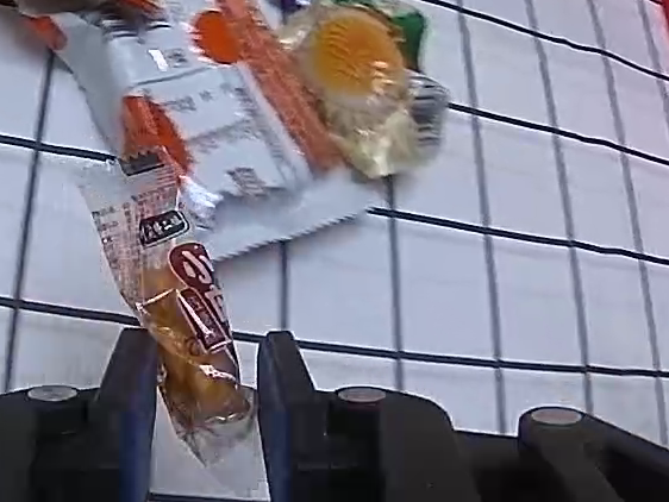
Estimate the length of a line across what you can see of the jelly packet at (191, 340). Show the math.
True span ~ 5.8 cm
Edges: (119, 162), (235, 449)
Span in pixels = sqrt((235 - 119)**2 + (449 - 162)**2) = 310 px
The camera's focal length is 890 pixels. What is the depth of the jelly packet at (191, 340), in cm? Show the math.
Distance from the camera = focal length * true span / span in pixels = 890 * 5.8 / 310 = 16.7 cm
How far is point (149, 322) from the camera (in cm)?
15.8
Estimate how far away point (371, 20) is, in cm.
27.3
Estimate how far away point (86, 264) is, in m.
0.24
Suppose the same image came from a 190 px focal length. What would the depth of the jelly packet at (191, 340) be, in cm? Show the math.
Distance from the camera = focal length * true span / span in pixels = 190 * 5.8 / 310 = 3.6 cm
